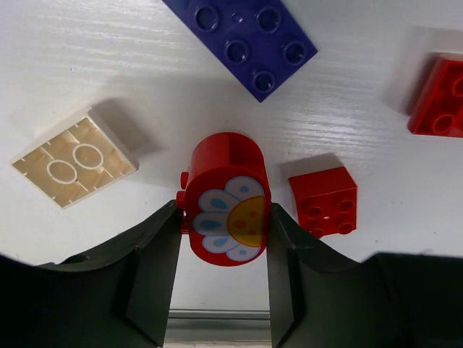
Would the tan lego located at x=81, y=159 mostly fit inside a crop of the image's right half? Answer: No.
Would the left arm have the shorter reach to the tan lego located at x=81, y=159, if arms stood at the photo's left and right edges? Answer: Yes.
